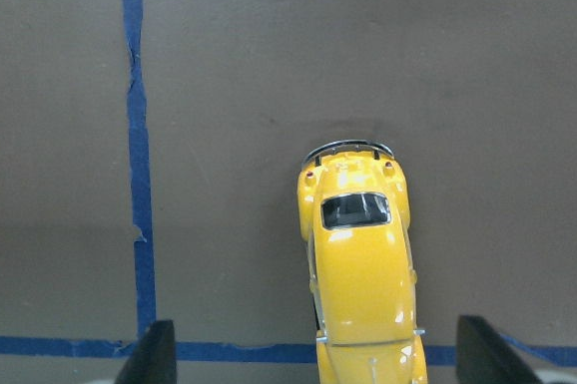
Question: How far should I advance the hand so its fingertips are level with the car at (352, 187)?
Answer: 3.5 cm.

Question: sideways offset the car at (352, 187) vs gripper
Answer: Right by 1.8 cm.

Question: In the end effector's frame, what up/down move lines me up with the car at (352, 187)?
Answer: Up by 4.6 cm.

